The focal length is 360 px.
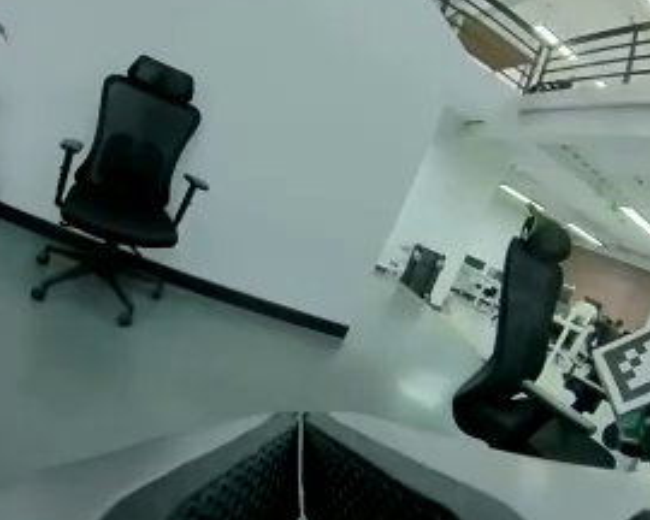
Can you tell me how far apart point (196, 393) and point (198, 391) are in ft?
0.070

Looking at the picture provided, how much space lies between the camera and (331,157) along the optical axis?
2.122 metres

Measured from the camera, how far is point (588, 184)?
15.034 ft

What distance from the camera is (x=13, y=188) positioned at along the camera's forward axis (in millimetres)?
1666

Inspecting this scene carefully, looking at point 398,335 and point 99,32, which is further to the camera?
point 398,335

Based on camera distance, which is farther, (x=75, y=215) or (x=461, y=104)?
(x=461, y=104)

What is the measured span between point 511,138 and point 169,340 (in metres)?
4.530

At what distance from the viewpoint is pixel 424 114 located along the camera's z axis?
7.193ft

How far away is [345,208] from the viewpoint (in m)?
2.245

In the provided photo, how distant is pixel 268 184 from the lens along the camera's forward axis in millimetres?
2074

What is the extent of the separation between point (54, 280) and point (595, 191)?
6215 millimetres

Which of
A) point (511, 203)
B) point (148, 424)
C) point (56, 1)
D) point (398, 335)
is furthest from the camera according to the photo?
point (511, 203)

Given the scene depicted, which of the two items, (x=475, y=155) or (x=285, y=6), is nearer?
(x=285, y=6)

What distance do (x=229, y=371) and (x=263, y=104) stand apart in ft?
4.709

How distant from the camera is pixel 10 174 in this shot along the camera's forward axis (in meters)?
1.637

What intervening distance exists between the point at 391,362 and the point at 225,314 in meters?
1.182

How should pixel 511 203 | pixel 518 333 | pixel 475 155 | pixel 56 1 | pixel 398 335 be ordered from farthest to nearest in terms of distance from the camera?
pixel 511 203, pixel 475 155, pixel 398 335, pixel 56 1, pixel 518 333

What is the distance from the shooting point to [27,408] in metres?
0.851

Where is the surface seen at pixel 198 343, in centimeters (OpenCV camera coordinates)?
(-60.0, 40.5, 166.4)

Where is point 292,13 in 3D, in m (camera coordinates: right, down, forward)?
(-0.164, -1.401, 1.799)

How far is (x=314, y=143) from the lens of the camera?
6.791 ft

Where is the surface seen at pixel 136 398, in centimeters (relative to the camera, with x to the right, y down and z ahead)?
(-65.3, 49.7, 114.3)

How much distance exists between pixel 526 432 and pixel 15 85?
280.6 centimetres
